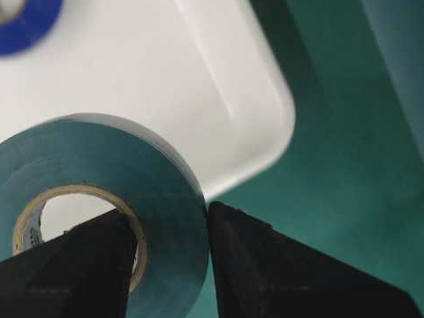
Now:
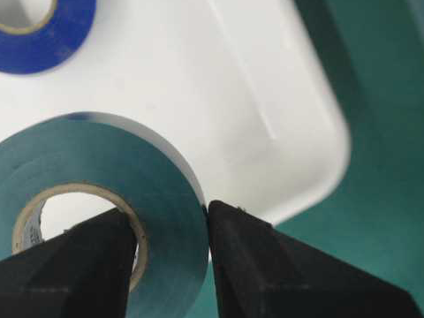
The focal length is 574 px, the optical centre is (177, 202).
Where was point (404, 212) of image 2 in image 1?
[349, 176]
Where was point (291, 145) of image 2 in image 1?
[245, 118]
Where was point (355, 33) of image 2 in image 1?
[302, 13]
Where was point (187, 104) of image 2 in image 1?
[150, 83]
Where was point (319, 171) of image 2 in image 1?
[269, 141]
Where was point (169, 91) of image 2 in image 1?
[133, 71]
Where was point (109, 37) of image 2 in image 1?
[76, 22]
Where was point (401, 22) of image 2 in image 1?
[344, 3]
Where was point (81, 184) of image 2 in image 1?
moved
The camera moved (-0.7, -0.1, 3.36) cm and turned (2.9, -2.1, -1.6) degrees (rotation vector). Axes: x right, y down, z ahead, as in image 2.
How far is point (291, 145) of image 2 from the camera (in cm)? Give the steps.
Same point in image 1: (245, 118)
Lens distortion: small
Corrected for the turn = (245, 118) rotated by (-2.9, 2.1, 1.6) degrees = (268, 149)
Parallax in x = 268 - 291 = -23 px
Pixels from centre = 268 - 177 = 91 px
Depth = (focal length * move right - pixels from centre * move ahead) / parallax = (574 * (-0.7) - 91 * 3.36) / (-23) = (-401.8 - 305.76) / (-23) = -707.56 / (-23) = 30.8 cm
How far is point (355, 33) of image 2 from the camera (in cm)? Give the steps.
Same point in image 1: (302, 13)
Lens distortion: small
Corrected for the turn = (302, 13) rotated by (-2.9, 2.1, 1.6) degrees = (327, 47)
Parallax in x = 327 - 355 = -28 px
Pixels from centre = 327 - 177 = 150 px
Depth = (focal length * move right - pixels from centre * move ahead) / parallax = (574 * (-0.7) - 150 * 3.36) / (-28) = (-401.8 - 504) / (-28) = -905.8 / (-28) = 32.4 cm
